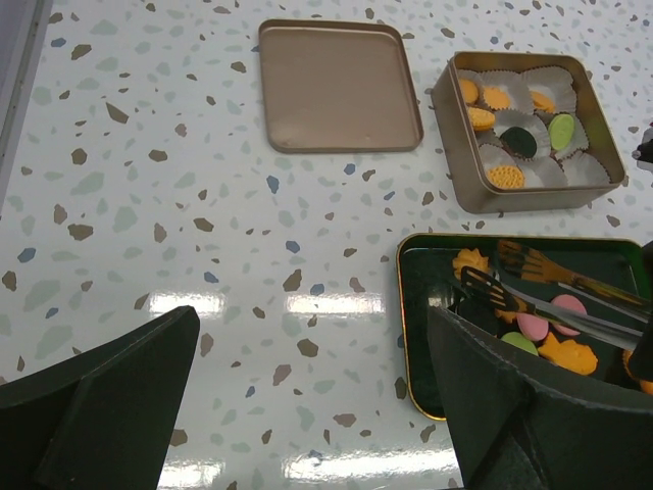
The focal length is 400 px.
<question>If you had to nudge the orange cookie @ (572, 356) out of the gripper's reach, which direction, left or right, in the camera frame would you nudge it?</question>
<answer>right</answer>
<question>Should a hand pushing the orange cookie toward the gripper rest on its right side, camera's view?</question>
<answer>yes</answer>
